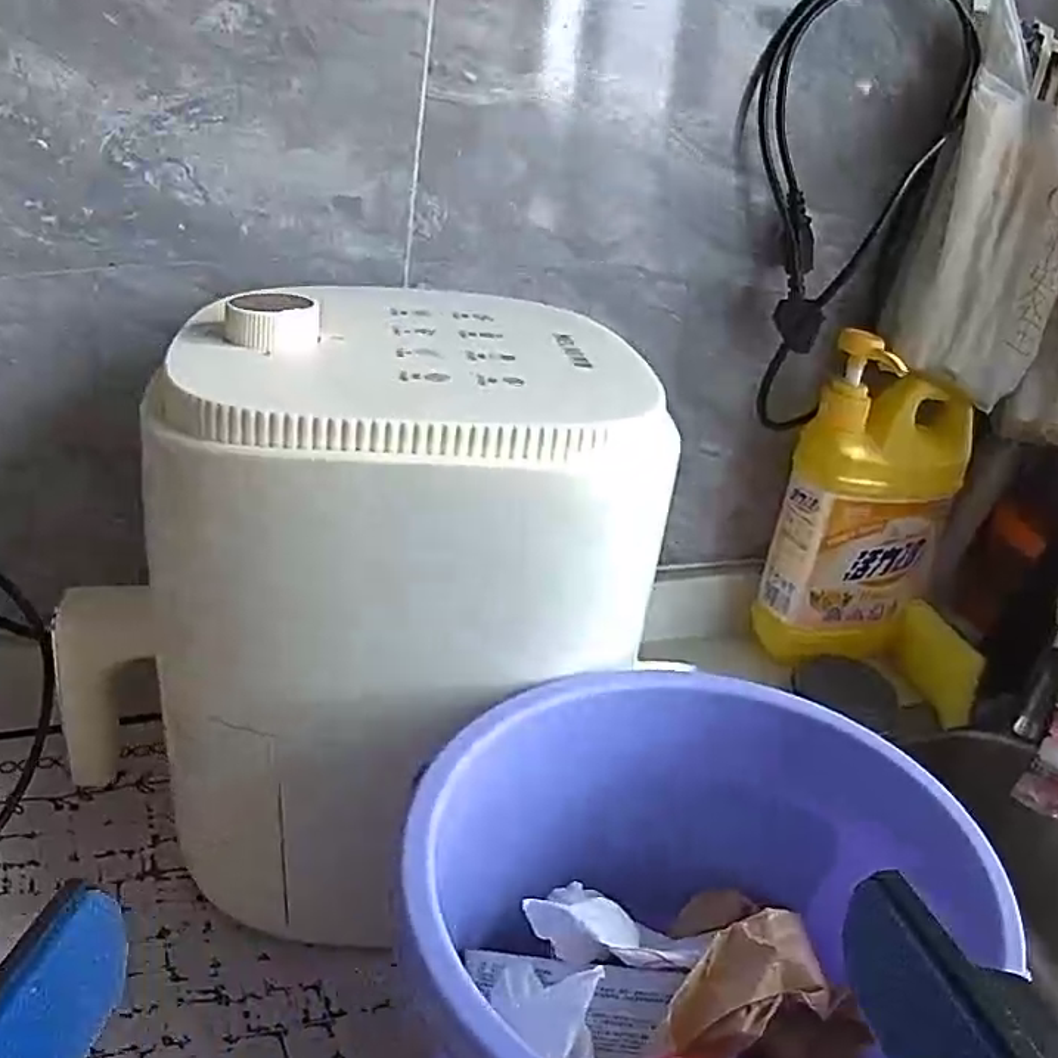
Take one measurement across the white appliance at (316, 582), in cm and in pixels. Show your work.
Physical size ≈ 15.8 cm
Edges: (143, 513), (556, 677)
Size in pixels = √((556 − 143)² + (677 − 513)²) = 444 px
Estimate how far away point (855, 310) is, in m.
0.561
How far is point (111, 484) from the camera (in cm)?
47.2
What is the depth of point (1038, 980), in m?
0.567
